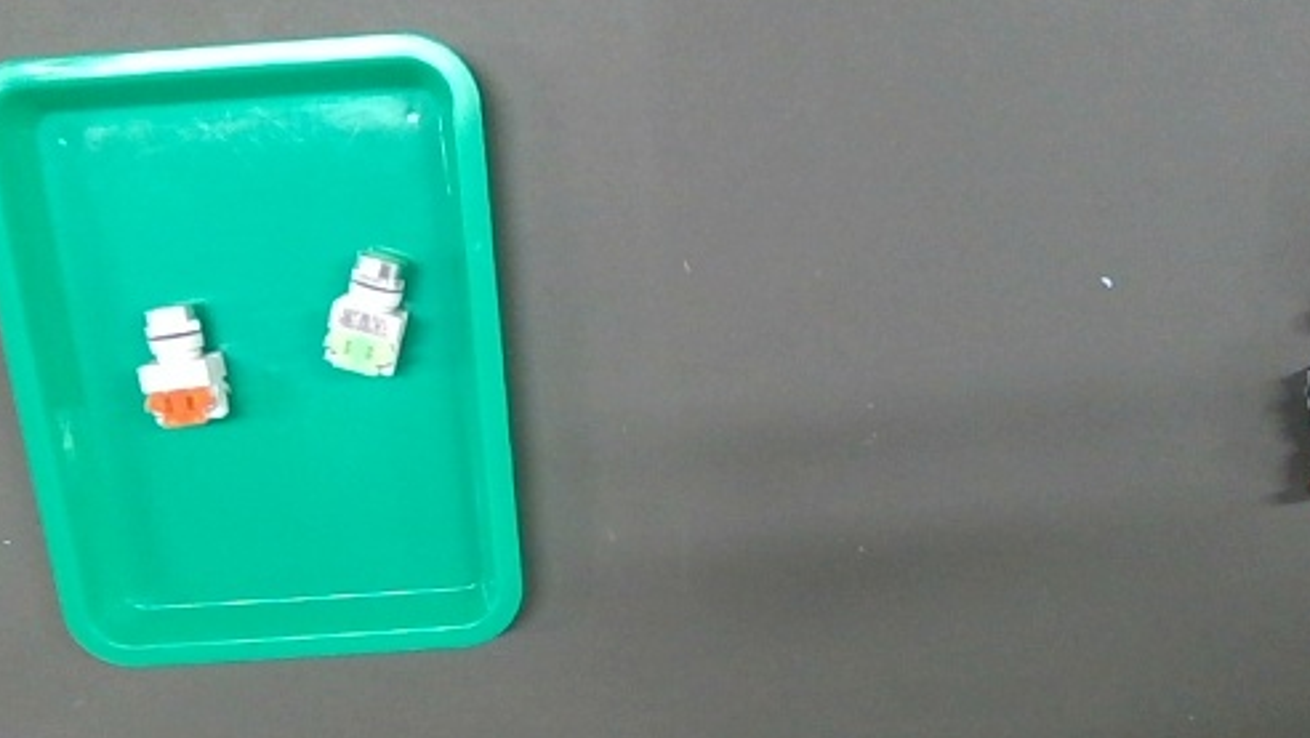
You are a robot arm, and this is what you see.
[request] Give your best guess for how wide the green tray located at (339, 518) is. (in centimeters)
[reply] 26.2 centimeters
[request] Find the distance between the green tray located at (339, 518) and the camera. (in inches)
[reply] 23.5 inches
